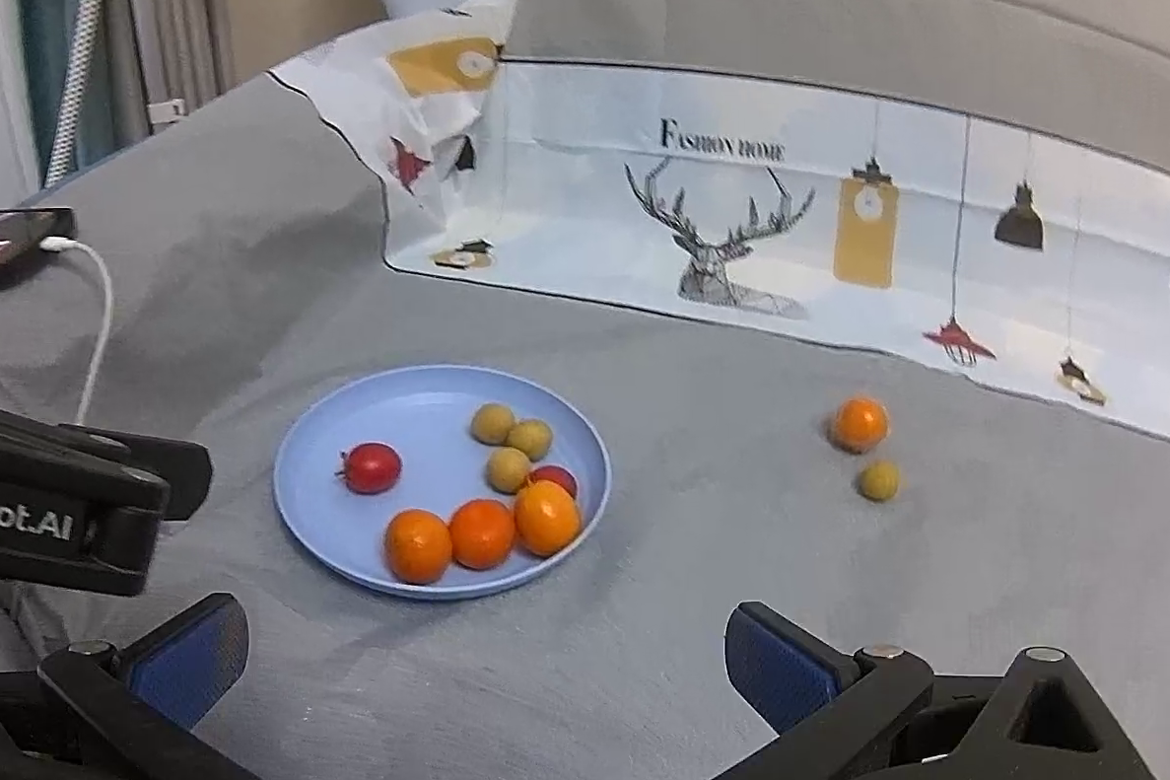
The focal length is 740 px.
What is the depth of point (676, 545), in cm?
40.5
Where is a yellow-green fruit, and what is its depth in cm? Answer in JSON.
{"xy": [530, 436], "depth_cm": 45.6}
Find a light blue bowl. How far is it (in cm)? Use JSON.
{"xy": [415, 409], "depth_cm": 49.2}
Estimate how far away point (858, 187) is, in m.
0.622
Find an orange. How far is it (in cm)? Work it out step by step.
Location: (481, 530)
Opposite edges: (477, 499), (488, 569)
Size in the image = sqrt((488 - 477)^2 + (569 - 499)^2) = 71 px
Physical size ≈ 3.8 cm
Depth = focal length * physical size / size in the image = 740 * 3.8 / 71 = 39.6 cm
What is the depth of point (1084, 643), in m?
0.316
